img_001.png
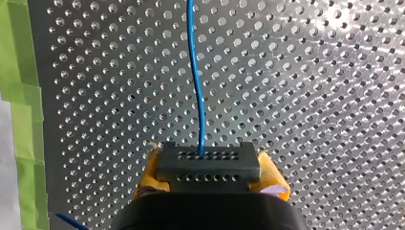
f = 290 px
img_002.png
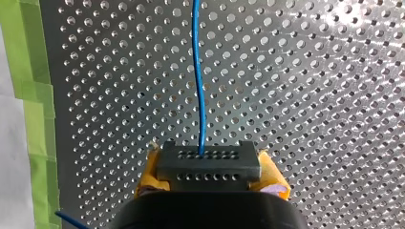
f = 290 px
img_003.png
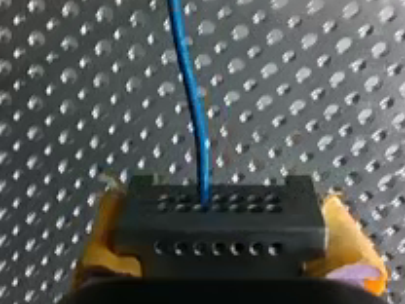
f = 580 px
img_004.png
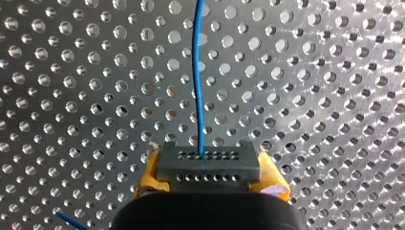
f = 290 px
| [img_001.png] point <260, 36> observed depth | 0.319 meters |
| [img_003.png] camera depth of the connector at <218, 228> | 0.115 meters |
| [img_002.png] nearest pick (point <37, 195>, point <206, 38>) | point <206, 38> |
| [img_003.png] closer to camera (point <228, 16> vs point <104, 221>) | point <104, 221> |
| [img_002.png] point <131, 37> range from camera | 0.333 meters |
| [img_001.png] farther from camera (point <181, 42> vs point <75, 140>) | point <75, 140> |
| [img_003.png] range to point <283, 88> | 0.348 meters |
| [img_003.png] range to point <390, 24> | 0.326 meters |
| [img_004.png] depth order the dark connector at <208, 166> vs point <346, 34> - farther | point <346, 34> |
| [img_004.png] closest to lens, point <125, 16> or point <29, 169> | point <125, 16> |
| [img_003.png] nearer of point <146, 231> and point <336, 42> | point <146, 231> |
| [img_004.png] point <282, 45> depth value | 0.216 meters |
